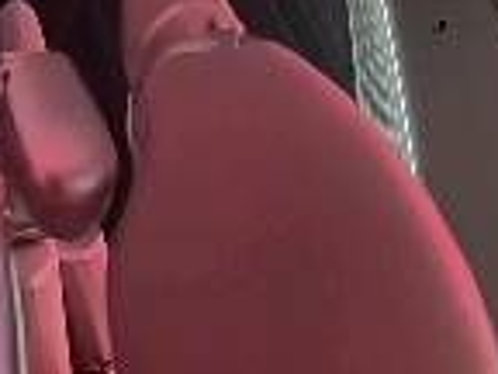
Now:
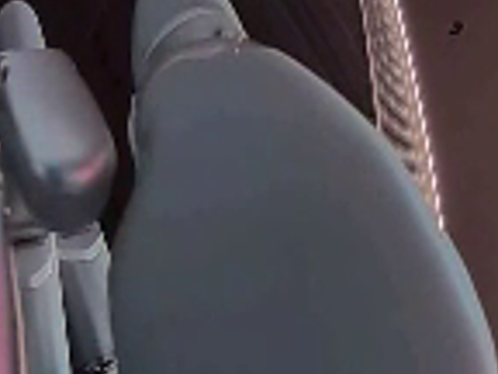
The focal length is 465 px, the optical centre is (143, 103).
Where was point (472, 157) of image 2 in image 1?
[453, 153]
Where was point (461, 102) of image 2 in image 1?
[444, 98]
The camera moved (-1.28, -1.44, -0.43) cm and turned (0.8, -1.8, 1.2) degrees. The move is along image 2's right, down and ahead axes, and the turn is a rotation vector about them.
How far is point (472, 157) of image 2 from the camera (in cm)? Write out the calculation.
In image 1: (453, 153)
Lens distortion: too large to triangulate
Depth by eye ≈ 167.8 cm
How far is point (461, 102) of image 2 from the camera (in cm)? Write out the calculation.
In image 1: (444, 98)
Lens distortion: too large to triangulate
Depth by eye ≈ 183.9 cm
